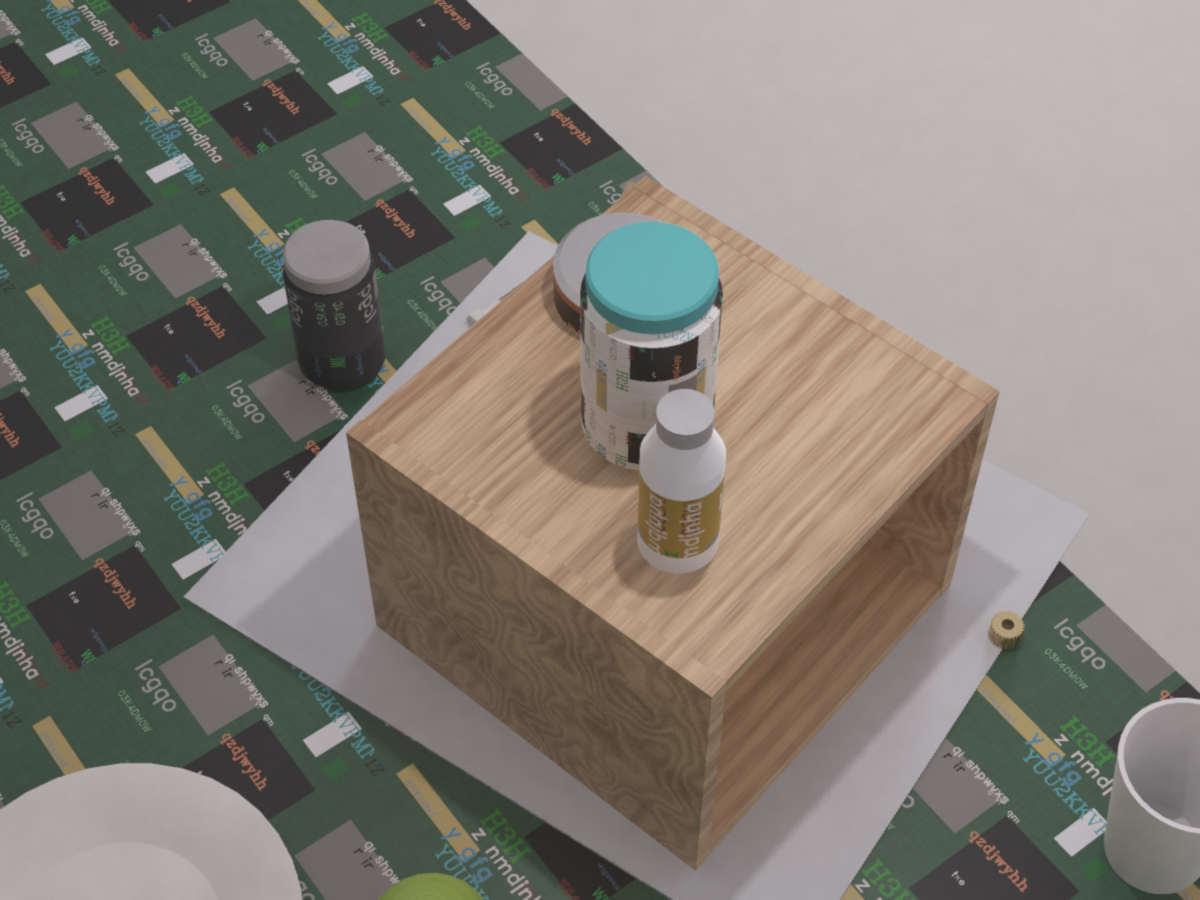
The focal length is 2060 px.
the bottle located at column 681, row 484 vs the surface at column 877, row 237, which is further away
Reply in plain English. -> Between the bottle located at column 681, row 484 and the surface at column 877, row 237, the more distant from the lens is the surface at column 877, row 237.
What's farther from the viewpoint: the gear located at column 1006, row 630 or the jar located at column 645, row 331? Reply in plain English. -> Between the jar located at column 645, row 331 and the gear located at column 1006, row 630, the one that lies farther from the camera is the gear.
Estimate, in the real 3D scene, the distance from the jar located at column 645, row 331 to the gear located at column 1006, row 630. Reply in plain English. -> A straight line from the jar located at column 645, row 331 to the gear located at column 1006, row 630 would be 0.40 m long.
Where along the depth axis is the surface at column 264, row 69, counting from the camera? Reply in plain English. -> The depth at the surface at column 264, row 69 is 1.69 m.
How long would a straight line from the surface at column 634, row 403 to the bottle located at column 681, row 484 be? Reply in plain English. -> Straight-line distance, the surface at column 634, row 403 to the bottle located at column 681, row 484: 0.07 m.
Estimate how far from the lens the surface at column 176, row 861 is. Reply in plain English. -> The z-distance from the camera to the surface at column 176, row 861 is 1.26 m.
